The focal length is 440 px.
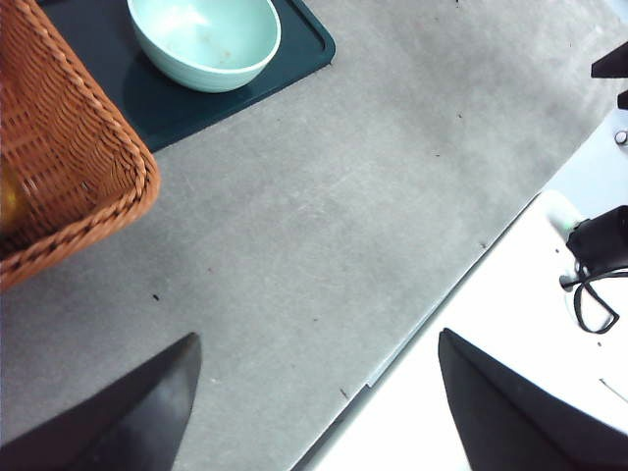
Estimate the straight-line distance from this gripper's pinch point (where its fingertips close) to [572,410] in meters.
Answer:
0.061

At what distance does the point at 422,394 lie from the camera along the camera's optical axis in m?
0.370

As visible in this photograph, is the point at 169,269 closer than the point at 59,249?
No

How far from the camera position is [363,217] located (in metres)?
0.416

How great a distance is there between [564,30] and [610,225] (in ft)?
1.290

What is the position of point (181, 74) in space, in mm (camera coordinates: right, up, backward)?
(-109, 127, -350)

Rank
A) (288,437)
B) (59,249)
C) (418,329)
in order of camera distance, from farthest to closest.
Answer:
(418,329) → (288,437) → (59,249)

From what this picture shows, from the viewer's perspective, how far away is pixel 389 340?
1.244 ft

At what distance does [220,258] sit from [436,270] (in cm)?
20.5

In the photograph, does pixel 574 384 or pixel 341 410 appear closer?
pixel 341 410

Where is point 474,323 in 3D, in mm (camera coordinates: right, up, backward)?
(143, -81, -417)

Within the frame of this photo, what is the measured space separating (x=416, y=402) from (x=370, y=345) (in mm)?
59

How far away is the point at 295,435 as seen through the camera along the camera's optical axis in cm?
32.2

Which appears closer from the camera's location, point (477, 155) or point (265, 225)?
point (265, 225)

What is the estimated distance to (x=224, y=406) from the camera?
31.1cm

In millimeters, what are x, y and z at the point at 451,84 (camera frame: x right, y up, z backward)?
(157, 182, -538)

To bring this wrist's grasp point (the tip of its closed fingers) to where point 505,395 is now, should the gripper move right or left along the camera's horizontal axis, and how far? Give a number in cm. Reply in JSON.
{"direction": "right", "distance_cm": 3.4}

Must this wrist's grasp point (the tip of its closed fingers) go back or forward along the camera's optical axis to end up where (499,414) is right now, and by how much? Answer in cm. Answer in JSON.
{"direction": "back", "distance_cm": 3.6}

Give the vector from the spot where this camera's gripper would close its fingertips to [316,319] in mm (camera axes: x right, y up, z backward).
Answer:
(-5, -38, -238)

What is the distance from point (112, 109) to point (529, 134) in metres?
0.481

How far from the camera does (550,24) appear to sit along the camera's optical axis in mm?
685

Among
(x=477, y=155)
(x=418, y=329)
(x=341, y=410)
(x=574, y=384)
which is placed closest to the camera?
(x=341, y=410)

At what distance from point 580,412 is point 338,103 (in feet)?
1.357

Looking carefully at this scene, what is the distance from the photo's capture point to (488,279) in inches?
17.46

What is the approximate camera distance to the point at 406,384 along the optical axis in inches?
14.51

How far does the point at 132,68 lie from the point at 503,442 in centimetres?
39.4

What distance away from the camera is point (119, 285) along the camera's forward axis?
1.029 ft
